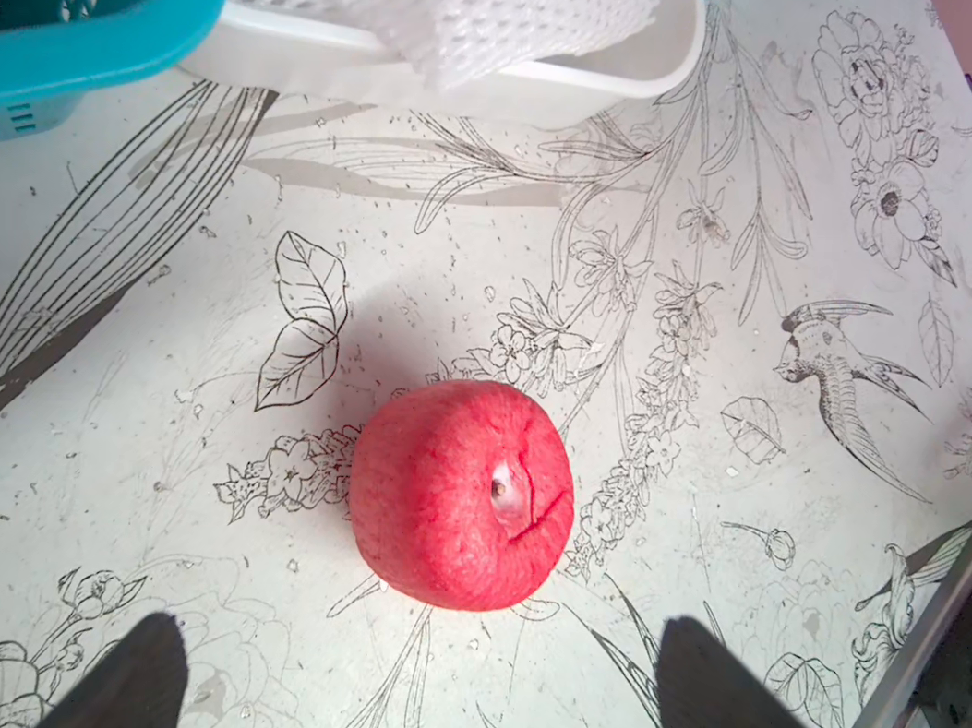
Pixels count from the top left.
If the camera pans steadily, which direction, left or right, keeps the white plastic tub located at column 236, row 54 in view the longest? left
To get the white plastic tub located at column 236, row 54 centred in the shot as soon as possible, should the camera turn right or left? left
